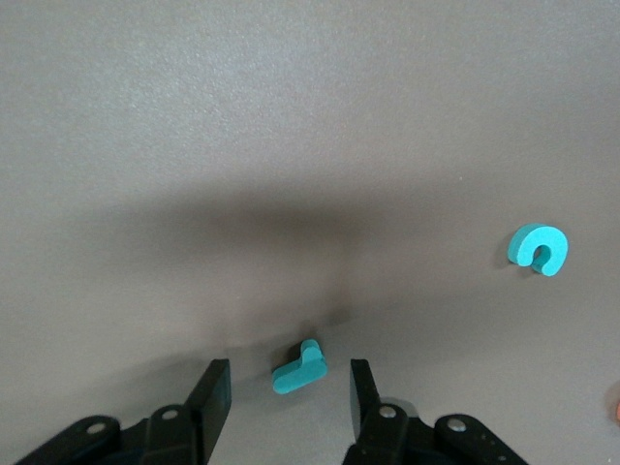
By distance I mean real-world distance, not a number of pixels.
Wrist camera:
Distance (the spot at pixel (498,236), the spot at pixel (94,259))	17 cm
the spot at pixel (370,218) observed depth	16 cm
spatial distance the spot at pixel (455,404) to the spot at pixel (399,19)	18 cm
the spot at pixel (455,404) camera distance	19 cm
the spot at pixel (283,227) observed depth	16 cm
